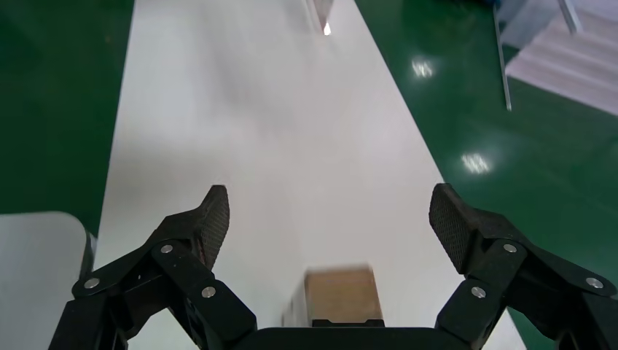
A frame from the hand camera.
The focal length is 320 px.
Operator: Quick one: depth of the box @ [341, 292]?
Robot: 21.8 centimeters
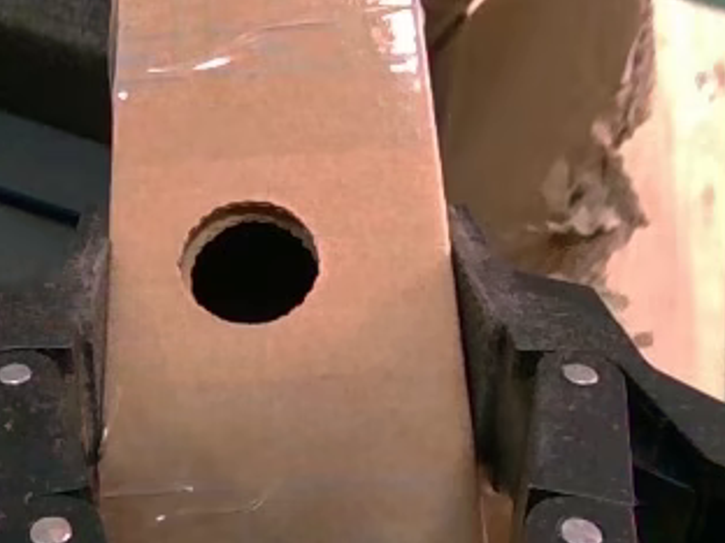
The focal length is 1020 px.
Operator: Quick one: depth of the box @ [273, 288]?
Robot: 16.3 centimeters
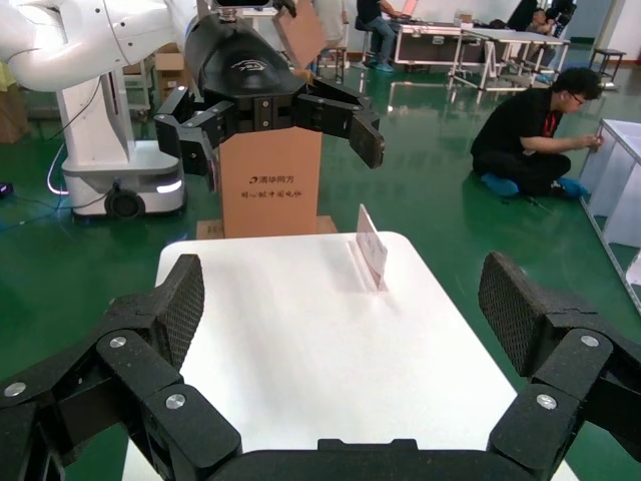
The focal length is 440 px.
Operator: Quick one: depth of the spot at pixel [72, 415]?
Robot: 9.1 centimeters
